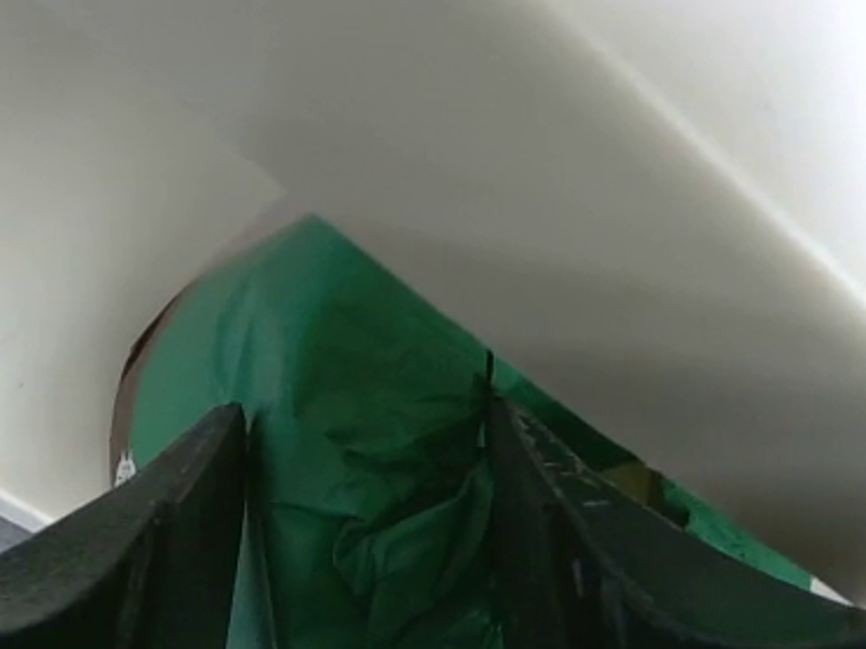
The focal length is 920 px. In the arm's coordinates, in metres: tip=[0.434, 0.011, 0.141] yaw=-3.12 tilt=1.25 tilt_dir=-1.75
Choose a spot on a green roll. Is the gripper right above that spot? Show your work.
Green roll: at (368, 580)
Spot straight below the gripper: (365, 429)
Gap right in the image ≈ -0.006 m
Gap up in the image ≈ -0.024 m
Image right, in the arm's axes = (cos(yaw), sin(yaw)) = (cos(-3.12), sin(-3.12)) = (-1.000, -0.022)
Image up, in the arm's axes = (-sin(yaw), cos(yaw)) = (0.022, -1.000)
Move = gap right * image right + gap up * image up = -0.006 * (-1.000, -0.022) + (-0.024) * (0.022, -1.000) = (0.005, 0.024) m
Target = tip + move = (0.434, 0.011) + (0.005, 0.024) = (0.439, 0.035) m
Length of the move = sqrt(0.005^2 + 0.024^2) = 0.025 m
Lined up (within 0.02 m)? 0.025 >= 0.02, so no
